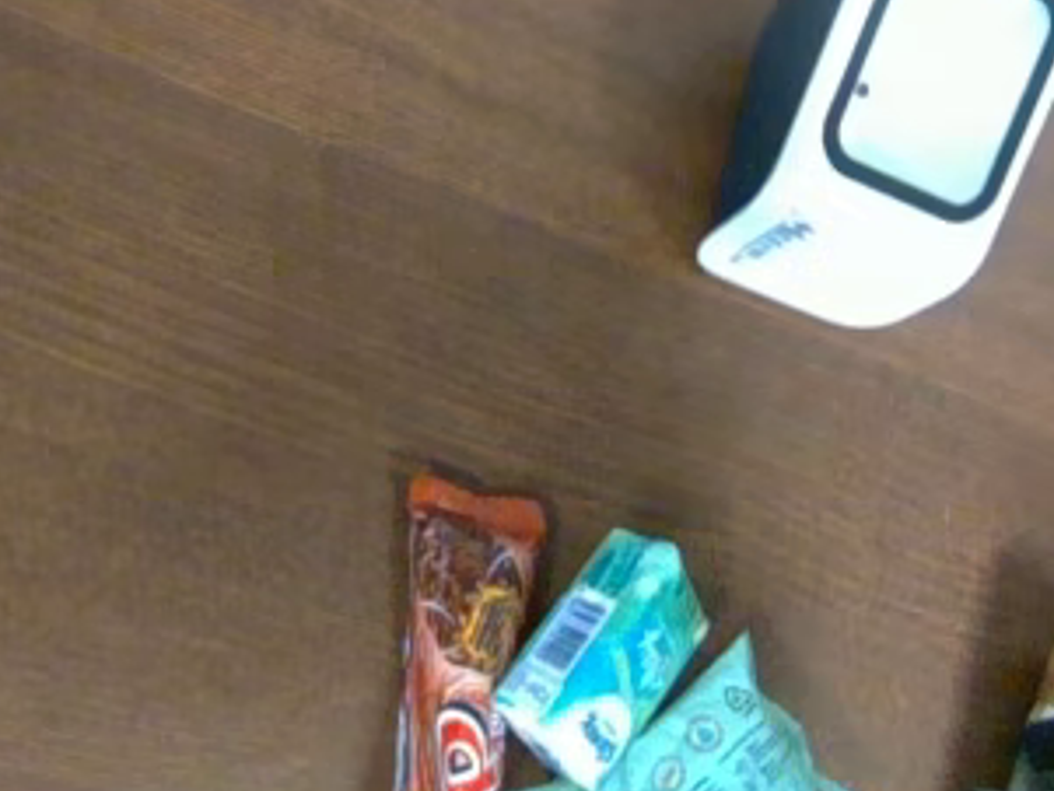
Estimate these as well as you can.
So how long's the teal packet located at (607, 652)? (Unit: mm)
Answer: ~83 millimeters
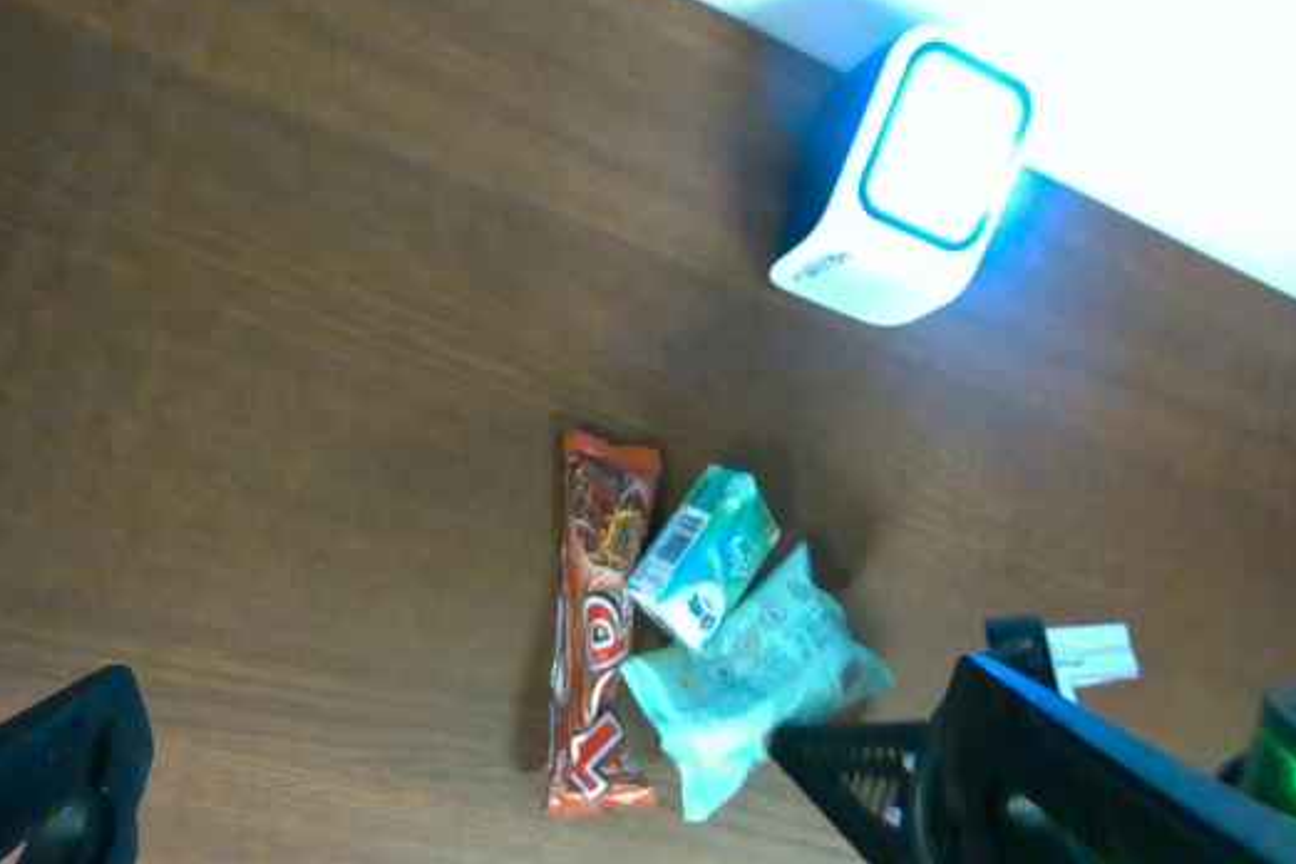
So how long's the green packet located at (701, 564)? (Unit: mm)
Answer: ~82 millimeters
